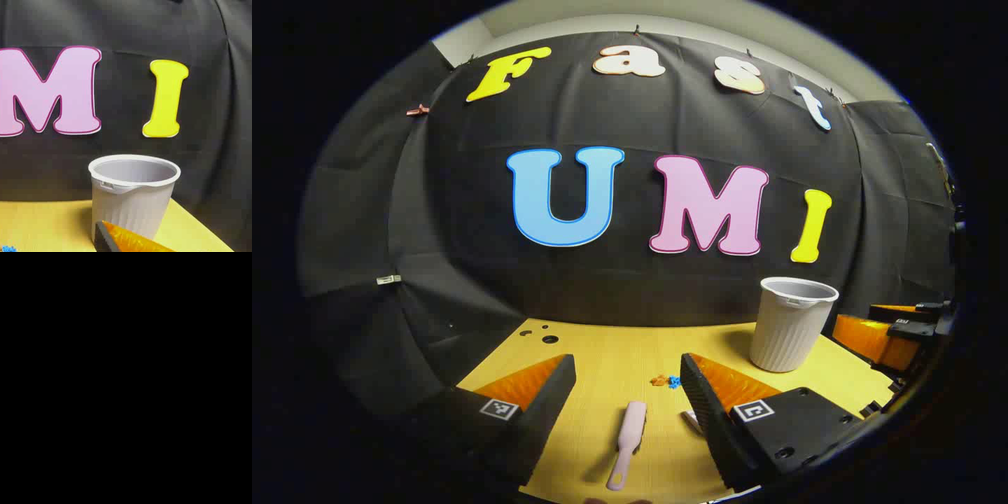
1. What's the camera's distance to the ribbed grey plastic garbage bin at (132, 194)? (Unit: cm) No need to be exact. Number only.
40
2. How far does the camera sit from the spot at (176, 18)? (Unit: cm) No need to be exact. Number only.
75
3. Which of these is closer to the viewer: the spot at (199, 154) or the spot at (176, 207)?
spot at (176, 207)
4. Work out how far the ribbed grey plastic garbage bin at (132, 194) is from the spot at (173, 63). (Unit: cm) No need to be exact. Number only.
60
5. In terms of distance to the camera, which is greater: the spot at (173, 63) or the spot at (98, 26)?
spot at (173, 63)
